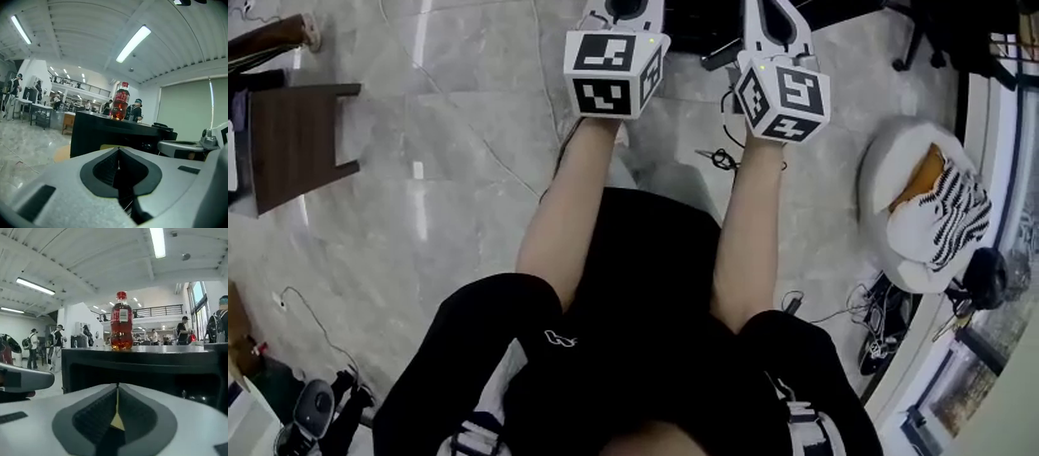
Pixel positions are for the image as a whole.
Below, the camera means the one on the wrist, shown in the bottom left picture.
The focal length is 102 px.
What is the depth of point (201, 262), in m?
1.632
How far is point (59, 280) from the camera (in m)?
2.436
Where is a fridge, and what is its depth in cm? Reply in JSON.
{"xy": [169, 367], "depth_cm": 13.9}
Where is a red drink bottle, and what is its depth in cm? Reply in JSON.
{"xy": [121, 322], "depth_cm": 25.2}
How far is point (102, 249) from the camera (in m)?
1.601
